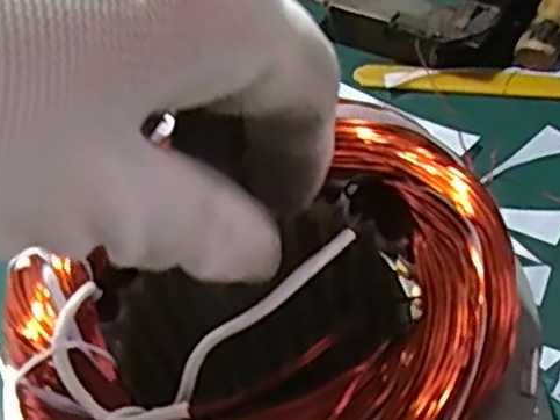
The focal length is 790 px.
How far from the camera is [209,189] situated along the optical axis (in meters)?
0.17

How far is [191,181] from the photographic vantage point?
0.16 meters

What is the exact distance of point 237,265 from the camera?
6.97 inches

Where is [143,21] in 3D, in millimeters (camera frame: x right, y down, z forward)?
(-20, -28, 118)

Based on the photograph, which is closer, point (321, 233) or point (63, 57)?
point (63, 57)

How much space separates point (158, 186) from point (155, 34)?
37 mm

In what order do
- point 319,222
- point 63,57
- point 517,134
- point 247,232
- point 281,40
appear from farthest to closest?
1. point 517,134
2. point 319,222
3. point 247,232
4. point 281,40
5. point 63,57

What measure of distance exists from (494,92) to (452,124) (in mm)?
46

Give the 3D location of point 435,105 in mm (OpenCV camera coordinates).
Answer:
(96, -65, 483)

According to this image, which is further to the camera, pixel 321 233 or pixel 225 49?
pixel 321 233

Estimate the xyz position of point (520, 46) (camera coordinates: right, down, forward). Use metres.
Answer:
(0.149, -0.101, 0.487)

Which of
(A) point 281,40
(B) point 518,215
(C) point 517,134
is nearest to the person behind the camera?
(A) point 281,40

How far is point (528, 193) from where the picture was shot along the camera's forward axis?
428 millimetres

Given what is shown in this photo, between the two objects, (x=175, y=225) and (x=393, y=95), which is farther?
(x=393, y=95)

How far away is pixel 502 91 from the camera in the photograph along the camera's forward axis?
48.6 cm

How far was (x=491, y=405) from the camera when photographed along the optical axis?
210 mm

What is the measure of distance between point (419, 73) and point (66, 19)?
1.337ft

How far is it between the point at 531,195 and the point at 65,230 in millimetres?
338

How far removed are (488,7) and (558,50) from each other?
0.166ft

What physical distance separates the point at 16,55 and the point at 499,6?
1.410 feet

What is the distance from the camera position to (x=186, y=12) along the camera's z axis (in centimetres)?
12.1

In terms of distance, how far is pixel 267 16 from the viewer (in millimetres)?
138

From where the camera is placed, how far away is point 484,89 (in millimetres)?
489
